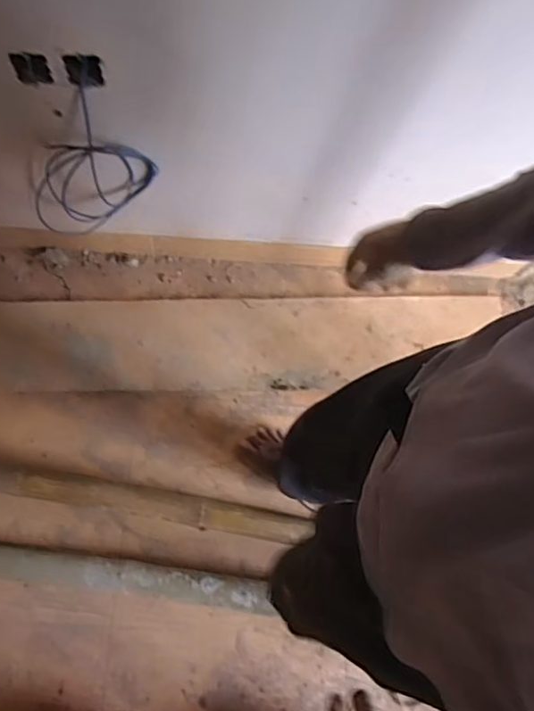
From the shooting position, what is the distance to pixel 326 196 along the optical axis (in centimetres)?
117.5

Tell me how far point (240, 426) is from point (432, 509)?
3.383 ft

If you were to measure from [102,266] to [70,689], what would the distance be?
0.978 metres

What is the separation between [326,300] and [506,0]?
745mm

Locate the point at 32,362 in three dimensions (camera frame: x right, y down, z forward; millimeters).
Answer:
(-560, 18, 1247)

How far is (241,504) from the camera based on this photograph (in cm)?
127.8

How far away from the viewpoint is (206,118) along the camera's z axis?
0.954 meters

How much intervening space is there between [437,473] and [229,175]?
0.880 meters

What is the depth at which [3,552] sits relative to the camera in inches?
46.00

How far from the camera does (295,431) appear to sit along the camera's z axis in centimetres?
98.6

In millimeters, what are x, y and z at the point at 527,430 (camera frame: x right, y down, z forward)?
(112, 34, 277)

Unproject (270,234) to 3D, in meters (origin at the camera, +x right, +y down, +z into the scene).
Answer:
(-0.009, -0.283, 1.331)

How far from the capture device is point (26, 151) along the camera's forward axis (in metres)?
1.013

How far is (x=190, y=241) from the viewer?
141.2cm

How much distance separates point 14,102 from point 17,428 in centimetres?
71.9

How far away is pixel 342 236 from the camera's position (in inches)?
52.91

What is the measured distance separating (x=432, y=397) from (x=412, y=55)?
0.659 meters

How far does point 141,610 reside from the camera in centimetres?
119.2
